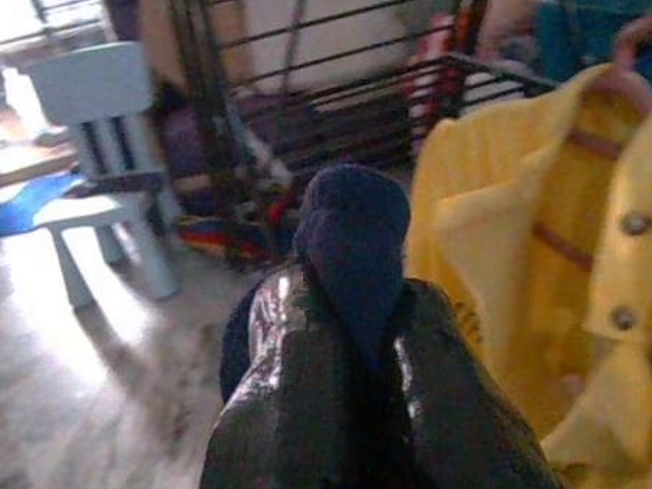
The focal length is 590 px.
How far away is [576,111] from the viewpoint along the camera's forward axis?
0.925ft

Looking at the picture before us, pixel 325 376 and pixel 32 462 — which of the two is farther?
pixel 32 462

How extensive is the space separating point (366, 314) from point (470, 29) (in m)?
1.20

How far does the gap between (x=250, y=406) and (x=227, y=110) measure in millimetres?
854

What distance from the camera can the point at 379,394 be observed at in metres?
0.07

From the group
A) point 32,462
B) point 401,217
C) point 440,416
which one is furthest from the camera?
point 32,462

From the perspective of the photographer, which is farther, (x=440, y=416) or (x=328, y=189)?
(x=328, y=189)

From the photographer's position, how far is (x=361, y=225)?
7.9 cm

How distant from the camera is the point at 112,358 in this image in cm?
131.4

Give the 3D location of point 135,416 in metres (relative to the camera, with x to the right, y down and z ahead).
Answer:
(-0.378, 0.342, 1.141)

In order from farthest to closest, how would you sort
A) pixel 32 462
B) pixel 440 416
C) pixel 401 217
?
pixel 32 462 > pixel 401 217 > pixel 440 416

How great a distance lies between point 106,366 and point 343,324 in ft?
4.39

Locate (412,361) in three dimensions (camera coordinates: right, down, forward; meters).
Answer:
(0.010, 0.014, 0.067)

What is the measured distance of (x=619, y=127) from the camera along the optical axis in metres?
0.28

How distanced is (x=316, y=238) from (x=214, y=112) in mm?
927

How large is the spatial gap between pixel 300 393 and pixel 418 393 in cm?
1.3

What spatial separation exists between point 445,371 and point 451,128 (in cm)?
27.4

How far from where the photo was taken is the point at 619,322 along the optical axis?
0.24 meters

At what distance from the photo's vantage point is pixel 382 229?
0.260 ft

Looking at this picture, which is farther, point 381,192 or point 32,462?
point 32,462

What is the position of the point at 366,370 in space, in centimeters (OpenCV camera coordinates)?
(0.5, 1.6, 7.3)

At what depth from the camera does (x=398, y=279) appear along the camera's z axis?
0.08 m

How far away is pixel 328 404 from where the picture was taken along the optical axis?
0.204 feet
